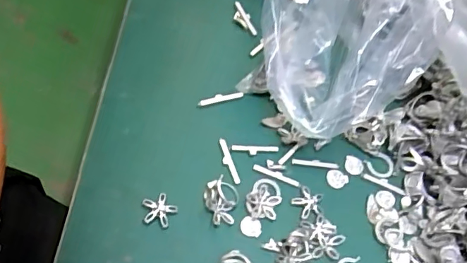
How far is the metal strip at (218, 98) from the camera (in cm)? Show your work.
Edges: (198, 103), (243, 93)
True size ~ 3.7 cm
Size in pixels = sqrt((243 - 198)**2 + (103 - 93)**2) = 46 px
Focal length ~ 480 px
Depth = focal length * true size / size in pixels = 480 * 3.7 / 46 = 38.6 cm
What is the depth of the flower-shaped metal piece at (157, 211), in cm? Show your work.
Edges: (163, 192), (163, 229)
True size ~ 2.6 cm
Size in pixels = 229 - 192 = 37 px
Depth = focal length * true size / size in pixels = 480 * 2.6 / 37 = 33.7 cm
